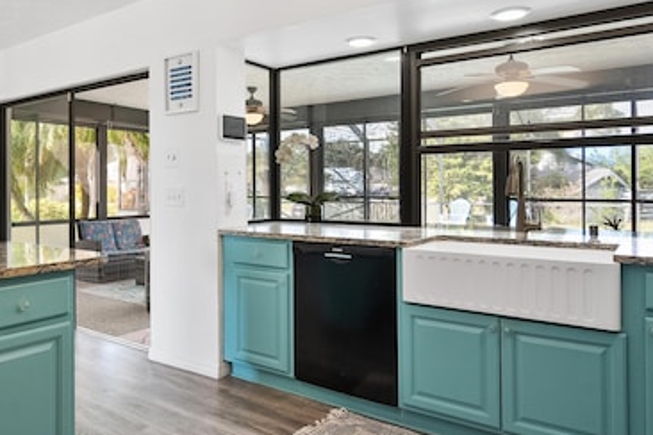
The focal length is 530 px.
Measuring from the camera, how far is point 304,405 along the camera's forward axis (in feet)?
9.44

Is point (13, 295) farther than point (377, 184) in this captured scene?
No

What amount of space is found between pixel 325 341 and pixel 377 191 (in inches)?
44.2

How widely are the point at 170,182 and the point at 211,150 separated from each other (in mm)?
403

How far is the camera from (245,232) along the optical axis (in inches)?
122

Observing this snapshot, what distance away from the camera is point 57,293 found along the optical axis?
1.81 m

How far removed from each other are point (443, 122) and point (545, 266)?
1.29 meters

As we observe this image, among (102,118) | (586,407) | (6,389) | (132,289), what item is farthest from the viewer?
(102,118)

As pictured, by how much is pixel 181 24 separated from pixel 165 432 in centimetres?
236

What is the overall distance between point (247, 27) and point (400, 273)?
1614mm

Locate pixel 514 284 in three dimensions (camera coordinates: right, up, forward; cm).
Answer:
(77, -27, 233)

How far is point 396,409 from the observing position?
8.84ft

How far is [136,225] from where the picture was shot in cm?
669

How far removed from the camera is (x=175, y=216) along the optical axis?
3.32 metres

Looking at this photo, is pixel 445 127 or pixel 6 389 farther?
pixel 445 127

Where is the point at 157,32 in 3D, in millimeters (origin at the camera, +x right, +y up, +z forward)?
(-1112, 1214, 3299)

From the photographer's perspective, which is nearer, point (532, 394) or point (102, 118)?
point (532, 394)

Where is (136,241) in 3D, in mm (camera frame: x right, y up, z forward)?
(-2454, -307, 6570)

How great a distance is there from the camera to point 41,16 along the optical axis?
3.63m

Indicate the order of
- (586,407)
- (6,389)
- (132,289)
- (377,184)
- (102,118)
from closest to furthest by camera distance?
(6,389) < (586,407) < (377,184) < (132,289) < (102,118)

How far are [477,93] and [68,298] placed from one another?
247cm

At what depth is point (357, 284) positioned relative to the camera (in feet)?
9.04

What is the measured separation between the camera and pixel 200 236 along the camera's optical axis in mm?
3231
